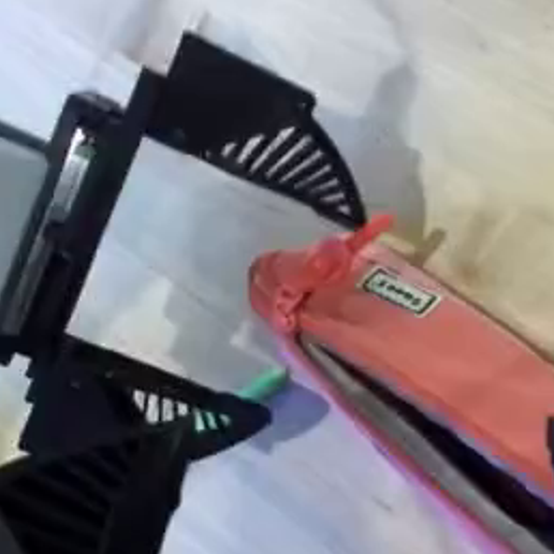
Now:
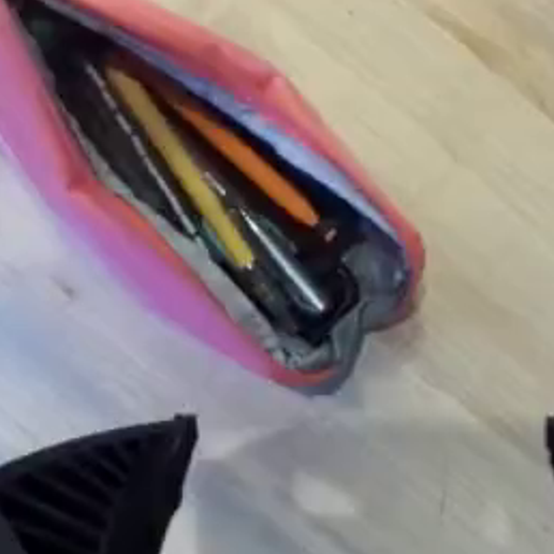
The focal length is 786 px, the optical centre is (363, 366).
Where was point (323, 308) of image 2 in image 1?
out of view
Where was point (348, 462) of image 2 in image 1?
out of view
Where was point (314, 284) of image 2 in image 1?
out of view
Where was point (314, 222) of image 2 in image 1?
out of view
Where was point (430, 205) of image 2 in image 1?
out of view
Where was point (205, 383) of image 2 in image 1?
out of view
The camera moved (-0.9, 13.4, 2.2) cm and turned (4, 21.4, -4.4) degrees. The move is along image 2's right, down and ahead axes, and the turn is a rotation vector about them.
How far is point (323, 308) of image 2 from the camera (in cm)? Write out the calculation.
In image 1: out of view, so can't triangulate
Estimated depth ≈ 33.4 cm
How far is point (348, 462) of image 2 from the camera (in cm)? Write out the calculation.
In image 1: out of view, so can't triangulate
Estimated depth ≈ 37.5 cm
